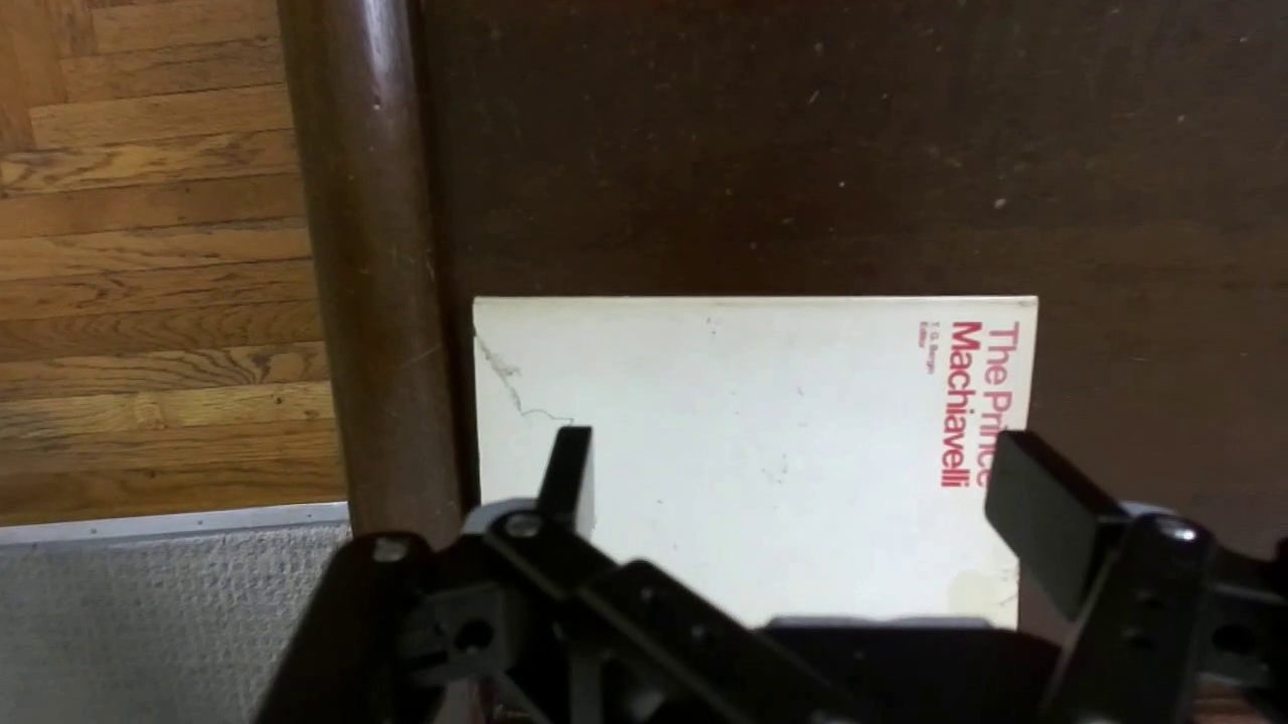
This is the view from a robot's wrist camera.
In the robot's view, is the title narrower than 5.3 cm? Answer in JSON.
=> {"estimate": true}
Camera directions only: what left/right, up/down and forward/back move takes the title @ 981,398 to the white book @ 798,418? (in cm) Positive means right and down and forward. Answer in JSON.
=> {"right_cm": -6.2, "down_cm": 0.7, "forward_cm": 0.4}
